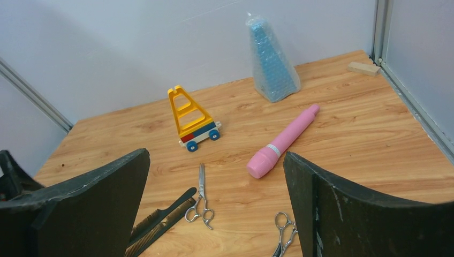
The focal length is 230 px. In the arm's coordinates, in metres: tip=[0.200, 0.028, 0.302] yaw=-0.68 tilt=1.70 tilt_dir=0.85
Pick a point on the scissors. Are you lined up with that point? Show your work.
Scissors: at (193, 208)
Spot straight below the gripper: below the picture
Offset right in the picture ≈ -0.163 m
Offset up in the picture ≈ 0.138 m
Picture right, in the arm's axes = (cos(yaw), sin(yaw)) = (cos(-0.68), sin(-0.68)) = (0.778, -0.629)
Picture up, in the arm's axes = (-sin(yaw), cos(yaw)) = (0.629, 0.778)
Move = offset right × picture right + offset up × picture up = -0.163 × (0.778, -0.629) + 0.138 × (0.629, 0.778) = (-0.040, 0.210) m
Goal = tip + move = (0.200, 0.028) + (-0.040, 0.210) = (0.160, 0.238) m
Length of the move = √((-0.040)² + 0.210²) = 0.214 m
Lined up (within 0.02 m)? 0.214 ≥ 0.02, so no
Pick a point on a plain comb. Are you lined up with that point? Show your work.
Plain comb: at (150, 228)
Spot straight below the gripper: below the picture
Offset right in the picture ≈ -0.257 m
Offset up in the picture ≈ 0.110 m
Picture right, in the arm's axes = (cos(yaw), sin(yaw)) = (cos(-0.68), sin(-0.68)) = (0.778, -0.629)
Picture up, in the arm's axes = (-sin(yaw), cos(yaw)) = (0.629, 0.778)
Move = offset right × picture right + offset up × picture up = -0.257 × (0.778, -0.629) + 0.110 × (0.629, 0.778) = (-0.131, 0.247) m
Goal = tip + move = (0.200, 0.028) + (-0.131, 0.247) = (0.069, 0.275) m
Length of the move = √((-0.131)² + 0.247²) = 0.280 m
Lined up (within 0.02 m)? 0.280 ≥ 0.02, so no
